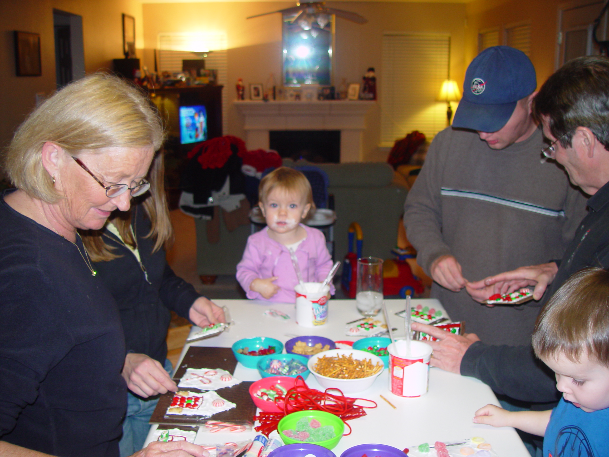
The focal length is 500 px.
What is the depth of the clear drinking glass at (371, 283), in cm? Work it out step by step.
Edge pixels: (369, 257), (369, 316)
Physical size parallel to the image plane ≈ 20.3 cm
Size in pixels = 316 - 257 = 59 px
Depth = focal length · physical size / size in pixels = 500 · 20.3 / 59 = 172.0 cm
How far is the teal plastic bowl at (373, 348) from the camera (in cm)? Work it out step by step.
Edge pixels: (352, 345), (388, 366)
Physical size parallel to the image plane ≈ 12.0 cm
Size in pixels = √((388 - 352)² + (366 - 345)²) = 42 px
Depth = focal length · physical size / size in pixels = 500 · 12.0 / 42 = 142.9 cm
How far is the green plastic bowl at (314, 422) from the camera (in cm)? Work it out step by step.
Edge pixels: (277, 424), (343, 432)
Physical size parallel to the image plane ≈ 13.9 cm
Size in pixels = √((343 - 277)² + (432 - 424)²) = 66 px
Depth = focal length · physical size / size in pixels = 500 · 13.9 / 66 = 105.3 cm
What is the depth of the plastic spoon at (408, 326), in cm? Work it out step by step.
Edge pixels: (407, 295), (409, 356)
Physical size parallel to the image plane ≈ 14.9 cm
Size in pixels = √((409 - 407)² + (356 - 295)²) = 61 px
Depth = focal length · physical size / size in pixels = 500 · 14.9 / 61 = 122.1 cm
